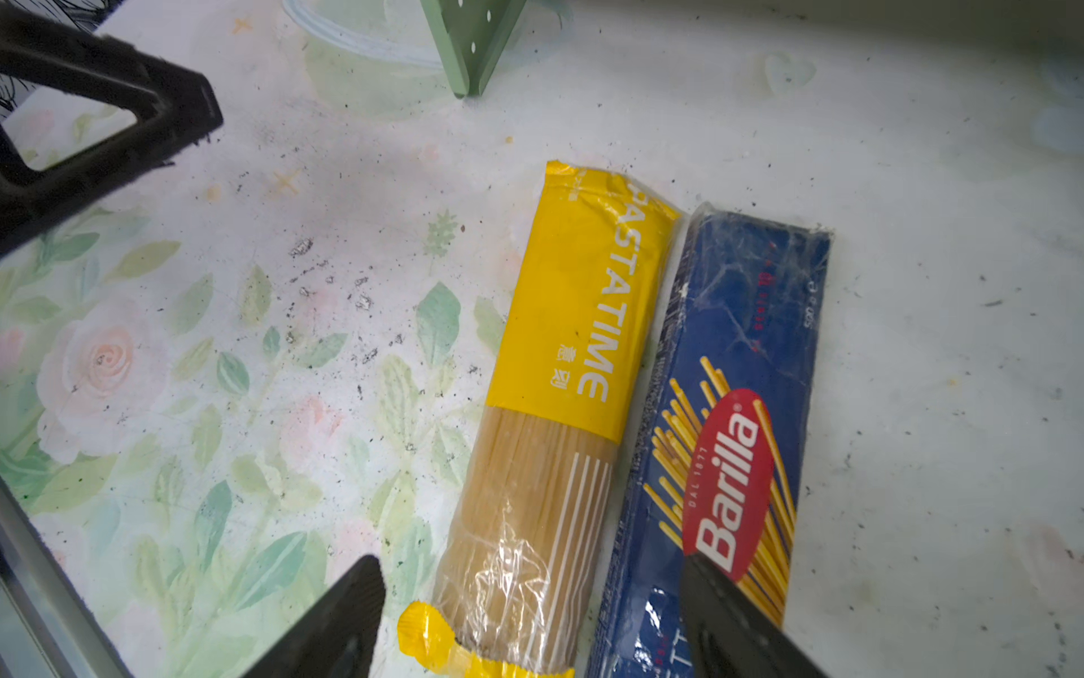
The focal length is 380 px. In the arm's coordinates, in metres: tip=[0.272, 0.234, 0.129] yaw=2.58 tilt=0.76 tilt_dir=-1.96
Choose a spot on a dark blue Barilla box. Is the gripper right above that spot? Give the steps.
Dark blue Barilla box: at (744, 382)
Spot straight below the gripper: (556, 529)
Gap right in the image ≈ 0.088 m
Gap up in the image ≈ 0.059 m
Image right, in the arm's axes = (cos(yaw), sin(yaw)) = (cos(2.58), sin(2.58)) = (-0.846, 0.533)
Image up, in the arm's axes = (-sin(yaw), cos(yaw)) = (-0.533, -0.846)
Move = gap right * image right + gap up * image up = 0.088 * (-0.846, 0.533) + 0.059 * (-0.533, -0.846) = (-0.106, -0.003) m
New position = tip + move = (0.272, 0.234) + (-0.106, -0.003) = (0.166, 0.231) m
Length of the move = sqrt((-0.106)^2 + (-0.003)^2) = 0.106 m
Lined up (within 0.02 m)? 0.106 >= 0.02, so no
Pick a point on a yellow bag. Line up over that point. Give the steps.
Yellow bag: at (582, 353)
Spot straight below the gripper: (556, 529)
Gap right in the image ≈ 0.015 m
Gap up in the image ≈ 0.078 m
Image right, in the arm's axes = (cos(yaw), sin(yaw)) = (cos(2.58), sin(2.58)) = (-0.846, 0.533)
Image up, in the arm's axes = (-sin(yaw), cos(yaw)) = (-0.533, -0.846)
Move = gap right * image right + gap up * image up = 0.015 * (-0.846, 0.533) + 0.078 * (-0.533, -0.846) = (-0.054, -0.058) m
New position = tip + move = (0.272, 0.234) + (-0.054, -0.058) = (0.218, 0.176) m
Length of the move = sqrt((-0.054)^2 + (-0.058)^2) = 0.079 m
Lined up before the move (within 0.02 m)? 0.079 >= 0.02, so no
